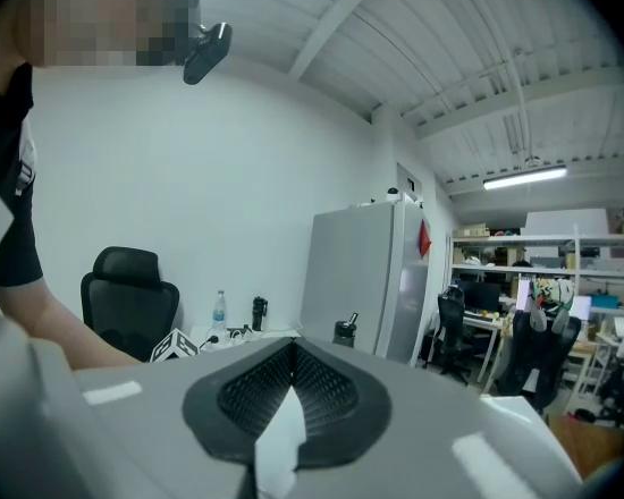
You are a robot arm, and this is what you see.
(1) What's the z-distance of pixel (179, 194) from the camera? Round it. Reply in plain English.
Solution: The distance between the lens and pixel (179, 194) is 29 in.
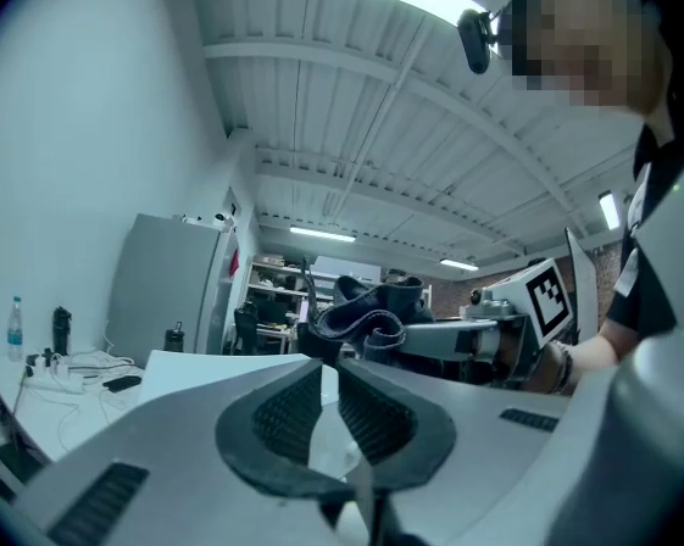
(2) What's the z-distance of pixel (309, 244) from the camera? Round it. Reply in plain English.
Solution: The distance between the lens and pixel (309, 244) is 158 in.
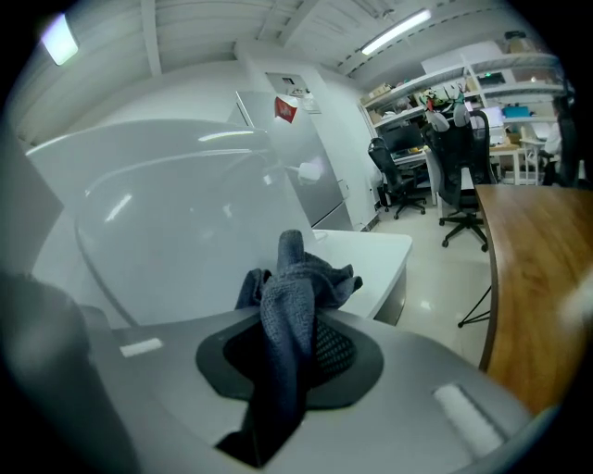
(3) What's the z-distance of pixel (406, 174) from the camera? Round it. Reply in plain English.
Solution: The distance between the lens and pixel (406, 174) is 65 in.
